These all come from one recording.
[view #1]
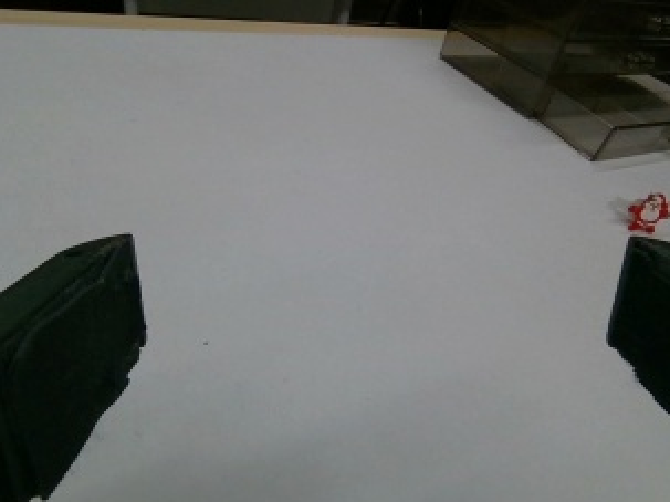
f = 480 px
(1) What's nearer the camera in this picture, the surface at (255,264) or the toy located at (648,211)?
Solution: the surface at (255,264)
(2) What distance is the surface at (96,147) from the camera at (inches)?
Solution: ~10.4 inches
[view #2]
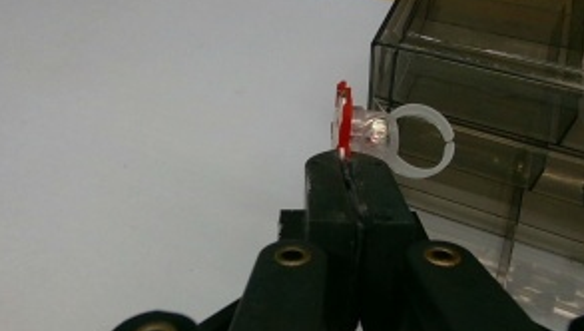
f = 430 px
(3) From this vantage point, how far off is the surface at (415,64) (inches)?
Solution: ~6.8 inches
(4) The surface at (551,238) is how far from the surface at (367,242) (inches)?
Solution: ~7.4 inches
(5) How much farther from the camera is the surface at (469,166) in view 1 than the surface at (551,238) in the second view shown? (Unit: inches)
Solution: 4.4 inches
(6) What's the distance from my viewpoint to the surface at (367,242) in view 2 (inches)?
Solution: ~3.0 inches
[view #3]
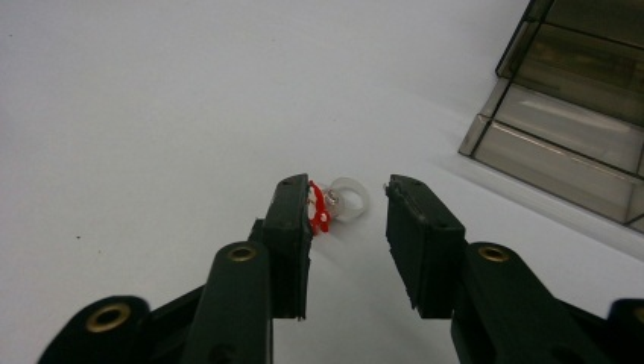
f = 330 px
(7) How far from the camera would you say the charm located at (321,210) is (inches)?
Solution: ~5.4 inches
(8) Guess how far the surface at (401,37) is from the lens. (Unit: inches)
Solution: ~9.2 inches
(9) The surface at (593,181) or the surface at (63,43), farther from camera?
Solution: the surface at (63,43)
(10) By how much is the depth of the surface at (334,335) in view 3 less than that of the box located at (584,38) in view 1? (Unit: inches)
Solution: 10.1 inches
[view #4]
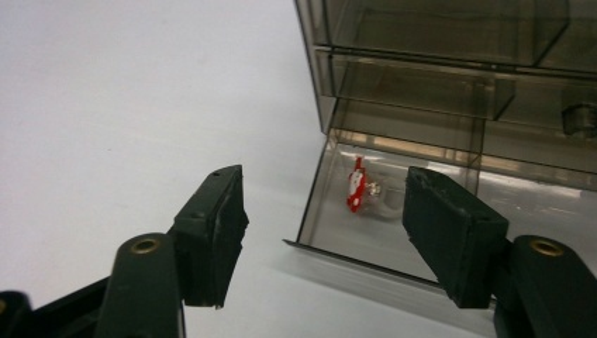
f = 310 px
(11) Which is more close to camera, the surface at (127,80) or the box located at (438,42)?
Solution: the box located at (438,42)
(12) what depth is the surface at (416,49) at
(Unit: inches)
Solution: ~4.3 inches
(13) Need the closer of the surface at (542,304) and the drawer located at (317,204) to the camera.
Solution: the surface at (542,304)
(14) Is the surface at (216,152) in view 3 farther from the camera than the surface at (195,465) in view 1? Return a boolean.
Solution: true
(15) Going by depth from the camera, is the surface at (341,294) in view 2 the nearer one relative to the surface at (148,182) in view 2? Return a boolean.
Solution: true
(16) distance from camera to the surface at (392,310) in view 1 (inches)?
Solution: ~8.4 inches
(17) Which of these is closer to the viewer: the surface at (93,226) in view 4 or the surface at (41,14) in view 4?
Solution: the surface at (93,226) in view 4
